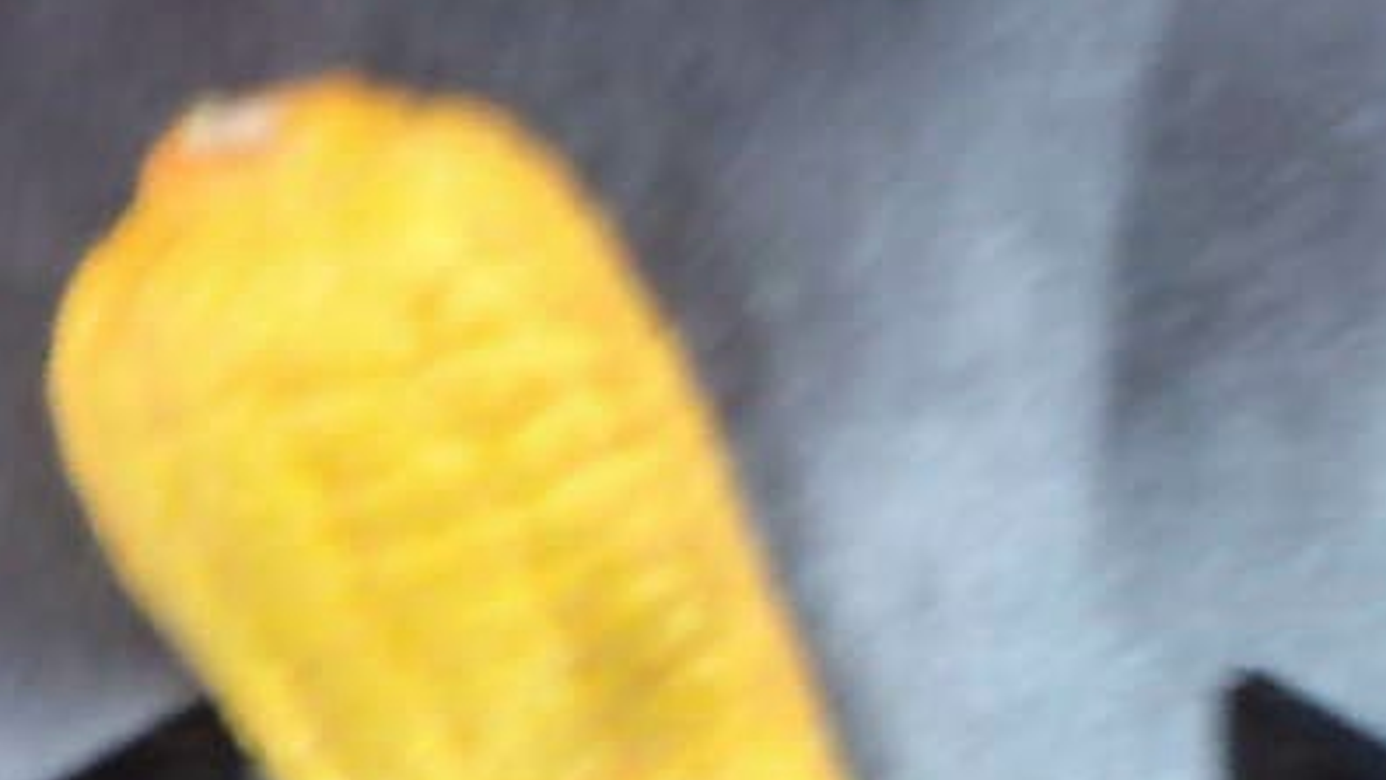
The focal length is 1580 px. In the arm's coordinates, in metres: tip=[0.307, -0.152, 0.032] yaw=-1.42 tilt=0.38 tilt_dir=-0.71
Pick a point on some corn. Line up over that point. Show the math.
Corn: at (502, 690)
Where the gripper would land: (666, 653)
Offset right in the image ≈ -0.022 m
Offset up in the image ≈ 0.010 m, after correcting for the viewing angle (in raw pixels, the point is below the landing spot)
Image right, in the arm's axes = (cos(yaw), sin(yaw)) = (cos(-1.42), sin(-1.42)) = (0.150, -0.989)
Image up, in the arm's axes = (-sin(yaw), cos(yaw)) = (0.989, 0.150)
Move = offset right × image right + offset up × image up = -0.022 × (0.150, -0.989) + 0.010 × (0.989, 0.150) = (0.007, 0.023) m
Goal = tip + move = (0.307, -0.152) + (0.007, 0.023) = (0.314, -0.129) m
Length of the move = √(0.007² + 0.023²) = 0.024 m
Lined up already (within 0.02 m)? 0.024 ≥ 0.02, so no
